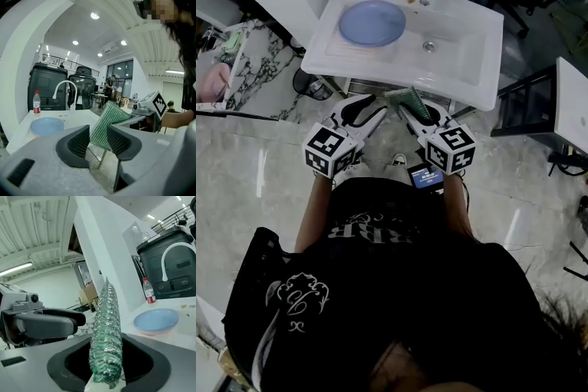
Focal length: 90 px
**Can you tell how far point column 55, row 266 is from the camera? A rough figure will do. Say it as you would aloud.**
three hundred sixty-eight centimetres

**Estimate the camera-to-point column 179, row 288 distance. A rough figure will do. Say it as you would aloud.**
sixty centimetres

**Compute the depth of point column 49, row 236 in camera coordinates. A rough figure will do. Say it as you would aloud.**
two hundred twenty-one centimetres

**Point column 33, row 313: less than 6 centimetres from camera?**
no

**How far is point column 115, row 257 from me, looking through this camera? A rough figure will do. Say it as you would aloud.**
sixty-seven centimetres

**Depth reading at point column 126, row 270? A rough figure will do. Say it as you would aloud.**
seventy centimetres

